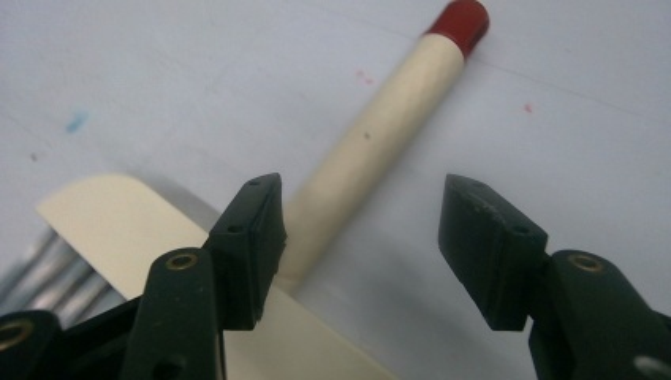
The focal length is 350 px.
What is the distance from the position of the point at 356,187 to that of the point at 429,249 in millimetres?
35

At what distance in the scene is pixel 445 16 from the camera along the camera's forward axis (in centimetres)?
15.1

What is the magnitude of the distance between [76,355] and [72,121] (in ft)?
0.482

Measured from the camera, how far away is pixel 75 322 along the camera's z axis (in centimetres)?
12.0

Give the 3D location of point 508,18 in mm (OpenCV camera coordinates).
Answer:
(87, -86, 172)

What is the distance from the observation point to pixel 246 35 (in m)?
0.179

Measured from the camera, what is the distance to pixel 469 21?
0.149 meters

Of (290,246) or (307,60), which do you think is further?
(307,60)

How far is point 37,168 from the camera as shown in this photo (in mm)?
152

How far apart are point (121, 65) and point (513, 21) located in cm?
20.0

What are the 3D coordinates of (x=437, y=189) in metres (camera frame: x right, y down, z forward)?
(0.041, 0.000, 0.136)

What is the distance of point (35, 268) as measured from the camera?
0.437 feet

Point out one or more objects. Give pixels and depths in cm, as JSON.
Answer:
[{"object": "smooth handle", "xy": [377, 143], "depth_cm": 13.3}]

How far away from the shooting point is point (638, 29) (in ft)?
0.536

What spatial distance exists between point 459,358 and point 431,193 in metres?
0.059

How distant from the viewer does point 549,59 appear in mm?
160

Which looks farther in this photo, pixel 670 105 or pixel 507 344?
pixel 670 105

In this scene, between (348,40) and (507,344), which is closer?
(507,344)
